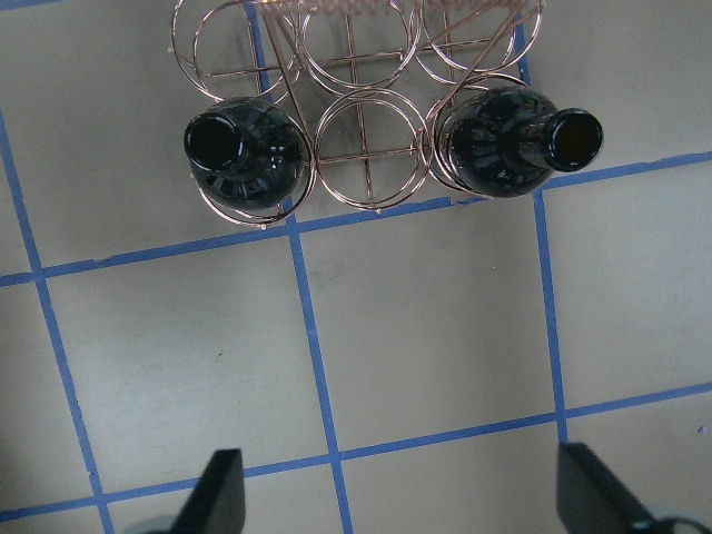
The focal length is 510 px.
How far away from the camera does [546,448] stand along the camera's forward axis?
21.20 inches

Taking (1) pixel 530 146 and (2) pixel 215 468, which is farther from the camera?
(1) pixel 530 146

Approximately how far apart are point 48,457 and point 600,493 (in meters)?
0.562

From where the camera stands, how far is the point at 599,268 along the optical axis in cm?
50.9

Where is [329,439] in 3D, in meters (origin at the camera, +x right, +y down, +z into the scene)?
(-0.034, 0.181, 0.526)

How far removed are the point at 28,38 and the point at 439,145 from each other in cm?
37.5

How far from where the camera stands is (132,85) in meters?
0.461

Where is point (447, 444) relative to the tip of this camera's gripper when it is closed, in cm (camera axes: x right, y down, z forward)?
(7.7, 12.8, 37.3)

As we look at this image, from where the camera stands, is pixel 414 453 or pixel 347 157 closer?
pixel 347 157

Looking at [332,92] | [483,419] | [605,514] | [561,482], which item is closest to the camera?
[605,514]

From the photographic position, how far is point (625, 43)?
475mm

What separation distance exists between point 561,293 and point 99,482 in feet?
1.656

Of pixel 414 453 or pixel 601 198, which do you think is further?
pixel 414 453

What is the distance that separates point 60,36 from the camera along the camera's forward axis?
1.481ft

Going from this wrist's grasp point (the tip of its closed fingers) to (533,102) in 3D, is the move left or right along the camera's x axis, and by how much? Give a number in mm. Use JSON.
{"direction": "right", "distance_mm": 92}

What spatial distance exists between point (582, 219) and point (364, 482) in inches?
13.61

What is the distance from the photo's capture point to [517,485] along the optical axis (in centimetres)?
54.4

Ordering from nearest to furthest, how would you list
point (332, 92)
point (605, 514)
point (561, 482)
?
point (605, 514), point (561, 482), point (332, 92)

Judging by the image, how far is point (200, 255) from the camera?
48.9cm

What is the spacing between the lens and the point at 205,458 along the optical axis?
1.718 ft

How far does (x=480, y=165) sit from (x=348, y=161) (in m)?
0.184

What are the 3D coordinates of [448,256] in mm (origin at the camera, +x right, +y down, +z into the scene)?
(84, -7, 500)

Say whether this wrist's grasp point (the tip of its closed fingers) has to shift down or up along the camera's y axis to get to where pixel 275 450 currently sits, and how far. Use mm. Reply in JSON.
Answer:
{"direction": "down", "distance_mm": 131}

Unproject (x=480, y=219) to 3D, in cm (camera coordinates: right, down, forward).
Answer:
(11.3, -4.2, 49.6)

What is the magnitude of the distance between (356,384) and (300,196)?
0.642 ft

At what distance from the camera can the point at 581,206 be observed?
1.635 ft

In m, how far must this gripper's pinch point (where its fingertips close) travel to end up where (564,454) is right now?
0.049
